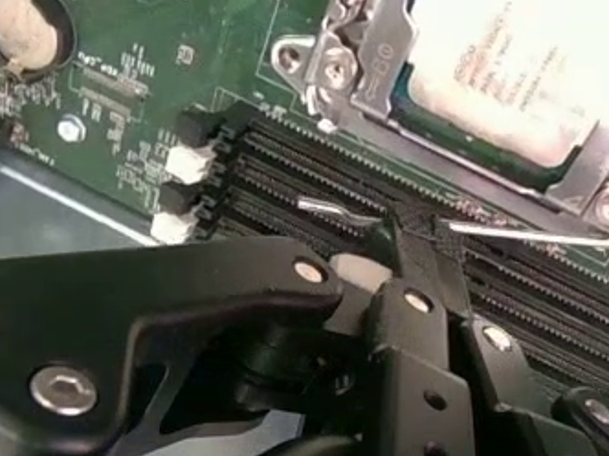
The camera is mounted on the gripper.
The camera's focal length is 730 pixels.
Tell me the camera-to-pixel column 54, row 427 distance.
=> Somewhere near 6.6 centimeters.
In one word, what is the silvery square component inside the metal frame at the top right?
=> Processor
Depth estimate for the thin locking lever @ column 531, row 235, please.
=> It's roughly 17.2 centimeters from the lens.
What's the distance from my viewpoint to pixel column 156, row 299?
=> The depth is 8.8 centimeters.
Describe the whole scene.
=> A black mechanical gripper reaches over a green circuit board, with a thin, bent metal rod at its fingertips. Beneath it are several long black slots with black and white latches at their ends. A metal frame around a silvery plate is fixed to the board nearby.
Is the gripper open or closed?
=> Closed on a thin metal rod
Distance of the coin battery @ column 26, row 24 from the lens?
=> Roughly 19.0 centimeters.
